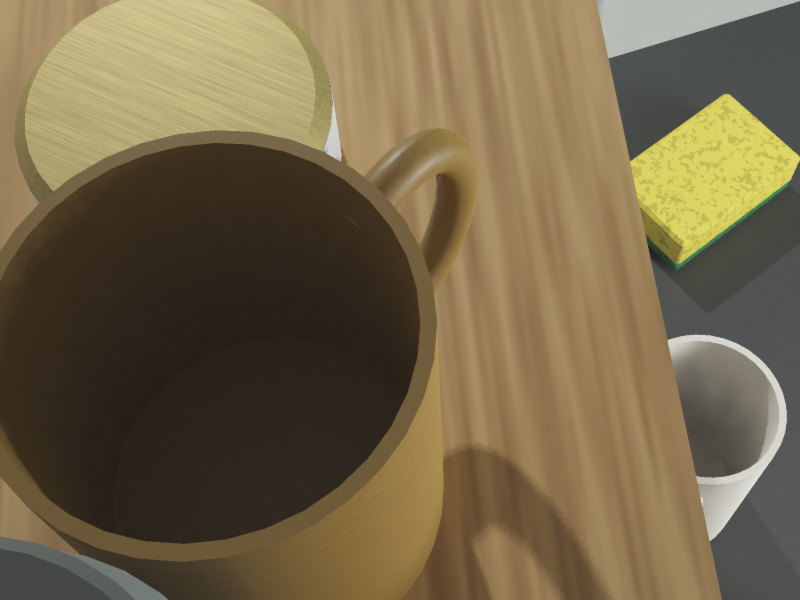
(1) What's nearer the camera in this picture, the sponge at (708, 178) or the mug at (235, 364)?
Solution: Looking at the sponge at (708, 178) and the mug at (235, 364), the camera sits closer to the mug.
(2) What's nearer the camera in this picture, the point at (745, 118) or the point at (591, 523)?
Solution: Looking at the point at (745, 118) and the point at (591, 523), the camera sits closer to the point at (591, 523).
(3) What's nearer the camera in this picture, the point at (8, 203) or the point at (692, 587)?
Solution: Looking at the point at (8, 203) and the point at (692, 587), the camera sits closer to the point at (692, 587).
(4) What's nearer the camera in this picture, the point at (446, 312) or the point at (669, 135)?
Solution: Looking at the point at (446, 312) and the point at (669, 135), the camera sits closer to the point at (446, 312).
(5) Give me the range from the camera to the point at (579, 134).
Solution: The depth of the point at (579, 134) is 0.349m.
(6) So how far is the point at (745, 118) from the mug at (235, 364)?
Solution: In the real scene, the point at (745, 118) and the mug at (235, 364) are separated by 0.452m, point to point.
(7) Could you tell me how far apart the sponge at (708, 178) and the point at (669, 135) really are?
Solution: The distance of the sponge at (708, 178) from the point at (669, 135) is about 0.035m.
